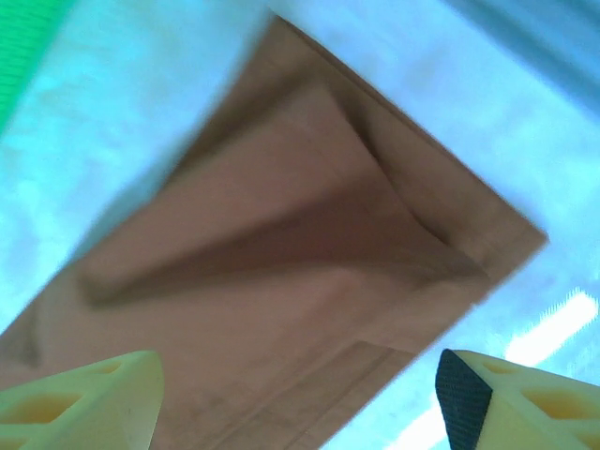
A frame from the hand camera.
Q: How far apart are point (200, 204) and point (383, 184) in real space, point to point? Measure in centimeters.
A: Around 10.0 centimeters, point to point.
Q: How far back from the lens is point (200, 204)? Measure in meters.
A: Looks like 0.202 meters.
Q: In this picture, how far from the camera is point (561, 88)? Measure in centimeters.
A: I'd say 17.0 centimeters.
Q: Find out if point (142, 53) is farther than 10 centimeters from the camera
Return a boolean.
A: true
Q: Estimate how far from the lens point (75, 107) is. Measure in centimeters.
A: Its depth is about 25.1 centimeters.
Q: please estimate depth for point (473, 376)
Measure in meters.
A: Approximately 0.076 meters.
